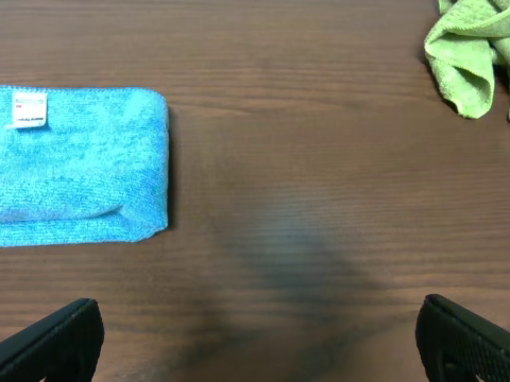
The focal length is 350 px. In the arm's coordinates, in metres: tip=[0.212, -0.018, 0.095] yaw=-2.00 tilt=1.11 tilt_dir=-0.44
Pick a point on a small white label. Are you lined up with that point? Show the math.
Small white label: pixel (30, 102)
Spot straight below the gripper: (244, 379)
Gap right in the picture ≈ -0.159 m
Gap up in the picture ≈ 0.169 m
Picture right, in the arm's axes = (cos(yaw), sin(yaw)) = (cos(-2.00), sin(-2.00)) = (-0.416, -0.909)
Picture up, in the arm's axes = (-sin(yaw), cos(yaw)) = (0.909, -0.416)
Move = gap right × picture right + gap up × picture up = -0.159 × (-0.416, -0.909) + 0.169 × (0.909, -0.416) = (0.220, 0.074) m
Target = tip + move = (0.212, -0.018) + (0.220, 0.074) = (0.432, 0.056) m
Length of the move = √(0.220² + 0.074²) = 0.232 m
Lined up (within 0.02 m)? 0.232 ≥ 0.02, so no
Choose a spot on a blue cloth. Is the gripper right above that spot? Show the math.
Blue cloth: pixel (57, 184)
Spot straight below the gripper: (244, 379)
Gap right in the picture ≈ -0.117 m
Gap up in the picture ≈ 0.100 m
Picture right, in the arm's axes = (cos(yaw), sin(yaw)) = (cos(-2.00), sin(-2.00)) = (-0.416, -0.909)
Picture up, in the arm's axes = (-sin(yaw), cos(yaw)) = (0.909, -0.416)
Move = gap right × picture right + gap up × picture up = -0.117 × (-0.416, -0.909) + 0.100 × (0.909, -0.416) = (0.140, 0.065) m
Target = tip + move = (0.212, -0.018) + (0.140, 0.065) = (0.352, 0.047) m
Length of the move = √(0.140² + 0.065²) = 0.154 m
Lined up (within 0.02 m)? 0.154 ≥ 0.02, so no
